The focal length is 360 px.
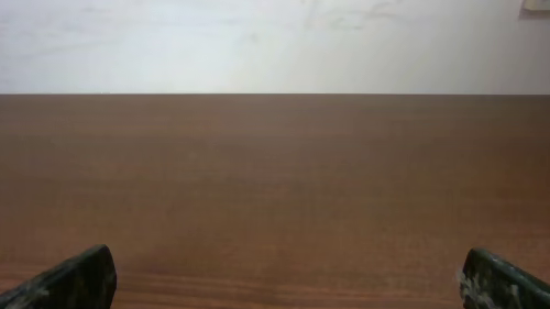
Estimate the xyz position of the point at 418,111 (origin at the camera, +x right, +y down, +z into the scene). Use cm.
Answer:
(22.8, -6.8, 55.6)

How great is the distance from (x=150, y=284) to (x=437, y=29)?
537mm

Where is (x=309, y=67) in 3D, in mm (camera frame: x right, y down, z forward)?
(60, -149, 604)

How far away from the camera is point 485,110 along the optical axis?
0.552 metres

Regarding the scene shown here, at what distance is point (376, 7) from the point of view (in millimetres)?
543

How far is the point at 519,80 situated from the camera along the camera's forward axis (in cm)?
58.4

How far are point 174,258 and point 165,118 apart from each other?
0.977 feet

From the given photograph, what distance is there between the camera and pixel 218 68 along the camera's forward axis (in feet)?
2.033

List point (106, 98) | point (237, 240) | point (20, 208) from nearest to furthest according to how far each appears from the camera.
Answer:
point (237, 240) < point (20, 208) < point (106, 98)

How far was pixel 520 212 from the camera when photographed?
0.354 m

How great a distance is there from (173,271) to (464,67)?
54.4cm

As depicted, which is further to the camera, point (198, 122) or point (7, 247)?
point (198, 122)

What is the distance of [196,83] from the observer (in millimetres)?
637

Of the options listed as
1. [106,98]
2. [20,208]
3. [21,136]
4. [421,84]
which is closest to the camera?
[20,208]

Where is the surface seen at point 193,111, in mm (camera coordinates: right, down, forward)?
(-133, -70, 584)

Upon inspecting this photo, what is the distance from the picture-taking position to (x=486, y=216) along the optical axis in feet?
1.159

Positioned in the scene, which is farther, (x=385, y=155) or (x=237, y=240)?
(x=385, y=155)

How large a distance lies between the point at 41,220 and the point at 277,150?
0.897 ft

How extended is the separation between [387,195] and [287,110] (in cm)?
24.4

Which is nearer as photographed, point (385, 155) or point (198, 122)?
point (385, 155)

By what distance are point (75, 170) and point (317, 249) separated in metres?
0.317

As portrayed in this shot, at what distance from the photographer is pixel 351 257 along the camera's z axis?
316 millimetres

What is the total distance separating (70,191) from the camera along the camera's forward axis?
1.359 feet
